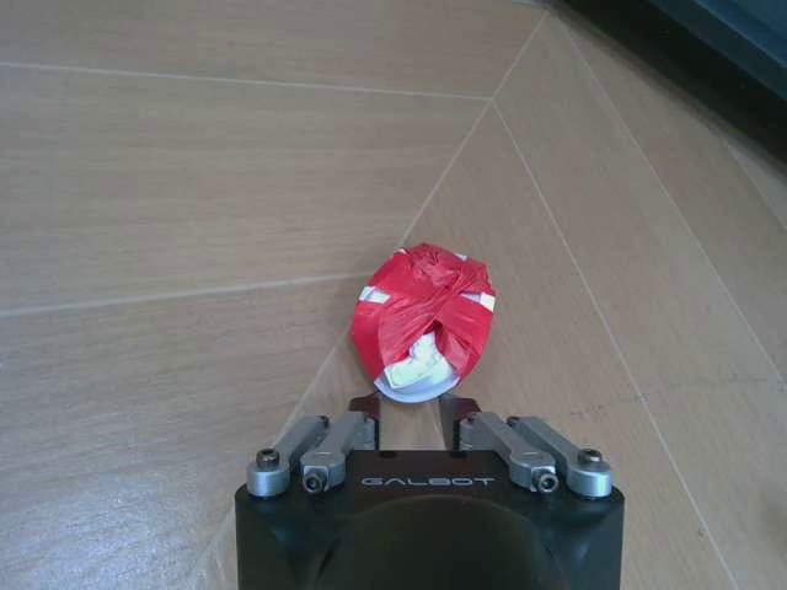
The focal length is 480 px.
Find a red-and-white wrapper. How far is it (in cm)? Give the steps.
Pixel: (422, 320)
Opposite edges: (395, 398), (447, 251)
Size in the image = sqrt((447 - 395)^2 + (398 - 251)^2) = 156 px
True size ≈ 7.4 cm
Depth = focal length * true size / size in the image = 480 * 7.4 / 156 = 22.8 cm
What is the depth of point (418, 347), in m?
0.218
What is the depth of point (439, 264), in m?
0.226
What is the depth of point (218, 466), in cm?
20.2
